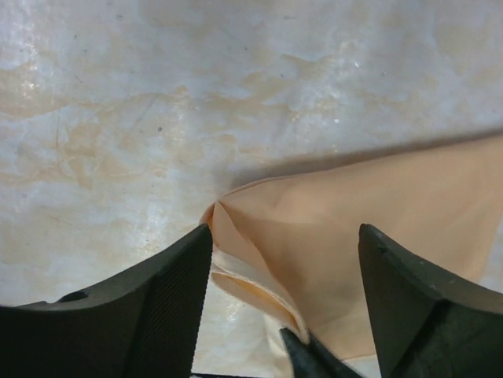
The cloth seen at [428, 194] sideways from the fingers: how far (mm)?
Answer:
99 millimetres right.
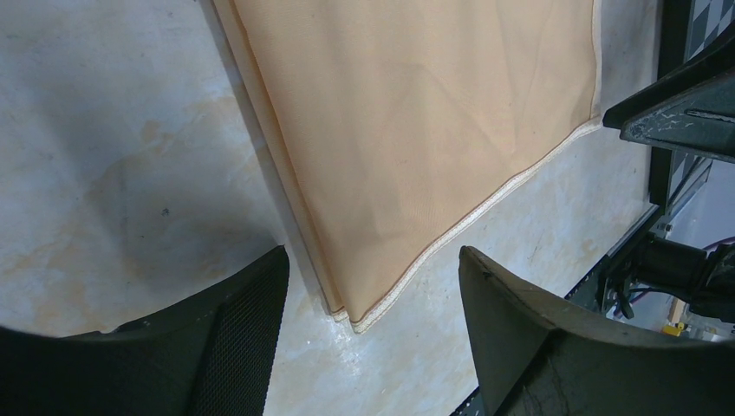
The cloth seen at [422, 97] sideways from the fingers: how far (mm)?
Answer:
23 millimetres right.
